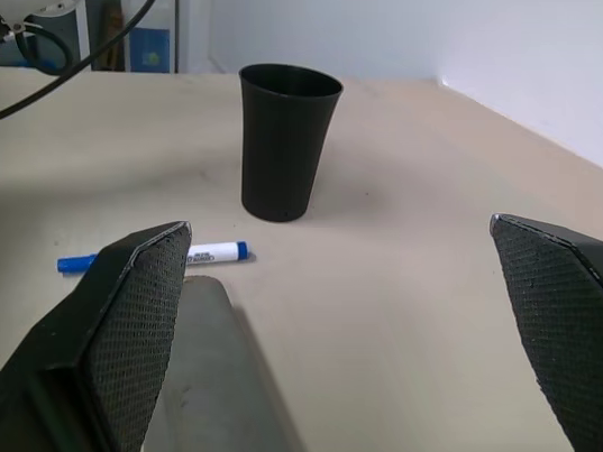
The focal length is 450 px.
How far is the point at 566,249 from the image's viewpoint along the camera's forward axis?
0.075 meters

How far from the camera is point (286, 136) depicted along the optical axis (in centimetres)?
30.7

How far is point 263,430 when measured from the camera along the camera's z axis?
7.18 inches

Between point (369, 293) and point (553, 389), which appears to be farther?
point (369, 293)

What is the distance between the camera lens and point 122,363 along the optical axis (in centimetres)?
6.8

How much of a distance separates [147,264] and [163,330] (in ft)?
0.048

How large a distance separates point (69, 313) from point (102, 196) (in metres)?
0.317

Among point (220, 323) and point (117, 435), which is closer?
point (117, 435)

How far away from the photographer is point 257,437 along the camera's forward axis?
179 millimetres

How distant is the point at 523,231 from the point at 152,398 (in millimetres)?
78

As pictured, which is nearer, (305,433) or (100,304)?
(100,304)

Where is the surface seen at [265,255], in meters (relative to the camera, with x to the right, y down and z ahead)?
(-0.026, 0.021, 0.317)

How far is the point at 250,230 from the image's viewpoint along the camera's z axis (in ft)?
1.113

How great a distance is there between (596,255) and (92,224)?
319 millimetres

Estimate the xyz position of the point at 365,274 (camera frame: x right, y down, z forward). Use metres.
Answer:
(0.045, 0.034, 0.311)

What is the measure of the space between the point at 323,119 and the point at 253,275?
0.393ft

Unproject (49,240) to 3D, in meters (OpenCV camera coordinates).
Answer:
(-0.172, 0.010, 0.300)

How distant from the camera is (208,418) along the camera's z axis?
181 millimetres

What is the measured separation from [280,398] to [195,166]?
248 millimetres

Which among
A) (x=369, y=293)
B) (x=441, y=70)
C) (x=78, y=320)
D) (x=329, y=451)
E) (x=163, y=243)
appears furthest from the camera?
(x=441, y=70)

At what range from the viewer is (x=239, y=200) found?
0.373 metres

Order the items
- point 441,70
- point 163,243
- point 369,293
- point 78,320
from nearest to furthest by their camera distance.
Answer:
point 78,320 < point 163,243 < point 369,293 < point 441,70

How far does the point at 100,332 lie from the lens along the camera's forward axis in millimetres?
62
